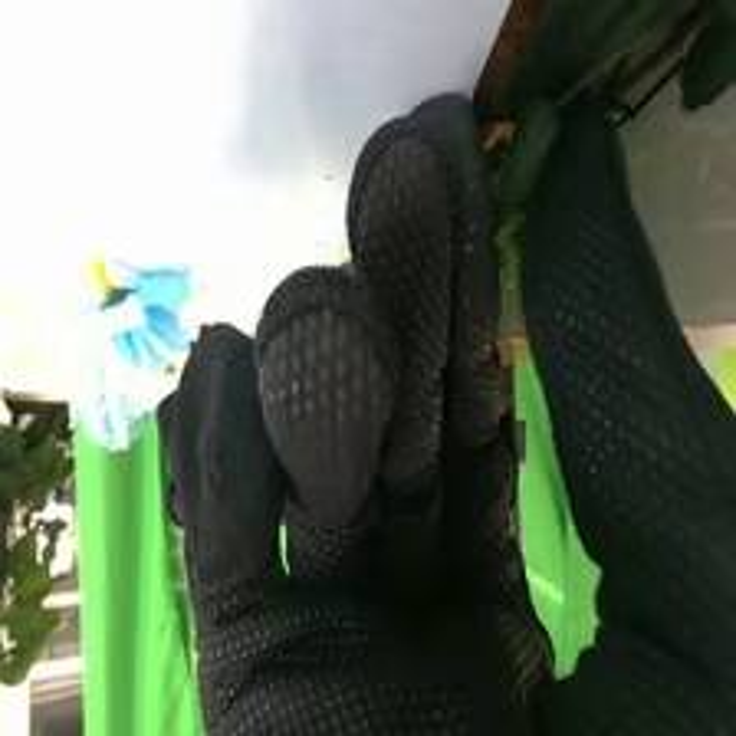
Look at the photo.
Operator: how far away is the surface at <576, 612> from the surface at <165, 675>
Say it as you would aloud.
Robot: one thousand two hundred eighty millimetres
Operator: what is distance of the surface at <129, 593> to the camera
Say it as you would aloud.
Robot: one thousand one hundred sixty-six millimetres
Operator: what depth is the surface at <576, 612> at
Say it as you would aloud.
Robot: one thousand one hundred sixty-two millimetres
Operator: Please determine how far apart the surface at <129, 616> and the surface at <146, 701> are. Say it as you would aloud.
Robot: one hundred fifty-seven millimetres
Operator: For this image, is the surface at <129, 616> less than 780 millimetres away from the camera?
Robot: no
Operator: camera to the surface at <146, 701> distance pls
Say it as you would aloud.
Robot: one thousand one hundred forty-two millimetres
